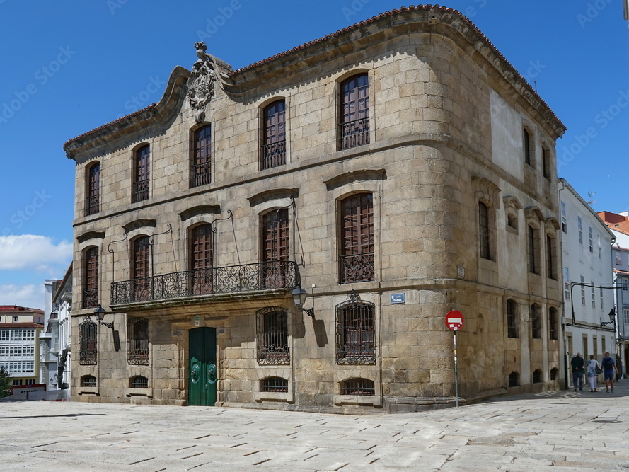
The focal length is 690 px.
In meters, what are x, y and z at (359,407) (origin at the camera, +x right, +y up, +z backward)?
(1.14, -4.39, -17.65)

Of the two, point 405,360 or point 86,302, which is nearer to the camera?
point 405,360

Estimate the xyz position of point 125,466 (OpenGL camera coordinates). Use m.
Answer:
(-2.64, -3.23, -9.65)

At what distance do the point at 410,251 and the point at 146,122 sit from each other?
11795mm

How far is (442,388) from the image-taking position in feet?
55.0

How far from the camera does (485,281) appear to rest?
63.1ft

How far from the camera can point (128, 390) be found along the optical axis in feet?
77.7

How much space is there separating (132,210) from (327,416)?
11.5m

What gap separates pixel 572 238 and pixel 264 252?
17.7m

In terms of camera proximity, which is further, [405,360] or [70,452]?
[405,360]

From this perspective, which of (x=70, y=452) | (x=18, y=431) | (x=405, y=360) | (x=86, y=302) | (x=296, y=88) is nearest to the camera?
(x=70, y=452)

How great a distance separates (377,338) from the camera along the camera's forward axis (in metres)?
17.6

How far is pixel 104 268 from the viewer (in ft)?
83.8

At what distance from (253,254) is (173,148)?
559 cm

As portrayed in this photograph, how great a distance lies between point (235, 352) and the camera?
20.6 meters

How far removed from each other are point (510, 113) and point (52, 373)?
5548cm

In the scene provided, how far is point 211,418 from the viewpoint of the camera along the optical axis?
17.0 m

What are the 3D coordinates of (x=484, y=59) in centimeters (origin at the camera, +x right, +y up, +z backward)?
(491, 512, -2003)

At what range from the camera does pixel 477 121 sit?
19.8 metres

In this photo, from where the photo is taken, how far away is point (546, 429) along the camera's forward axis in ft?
42.4

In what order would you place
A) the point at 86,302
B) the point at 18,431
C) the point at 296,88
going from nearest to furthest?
the point at 18,431, the point at 296,88, the point at 86,302

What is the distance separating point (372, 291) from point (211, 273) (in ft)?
19.7

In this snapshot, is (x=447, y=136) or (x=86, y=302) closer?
(x=447, y=136)
